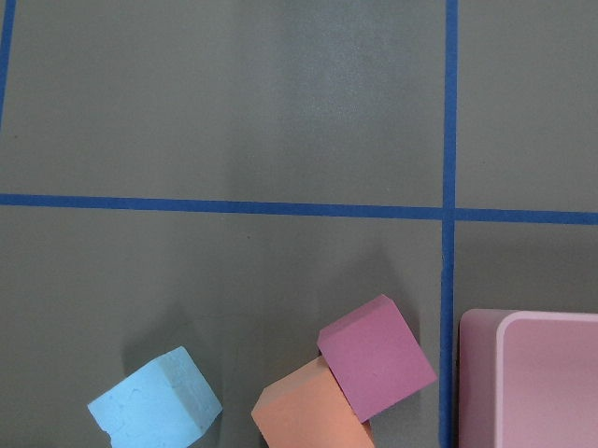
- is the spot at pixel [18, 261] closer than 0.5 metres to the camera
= yes
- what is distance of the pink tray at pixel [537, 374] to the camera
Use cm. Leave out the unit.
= 33.6
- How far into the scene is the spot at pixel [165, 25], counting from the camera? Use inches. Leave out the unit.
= 15.0
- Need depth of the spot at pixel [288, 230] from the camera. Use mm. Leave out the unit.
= 361
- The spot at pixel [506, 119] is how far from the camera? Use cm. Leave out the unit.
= 35.3
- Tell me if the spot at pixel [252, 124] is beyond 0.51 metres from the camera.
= no
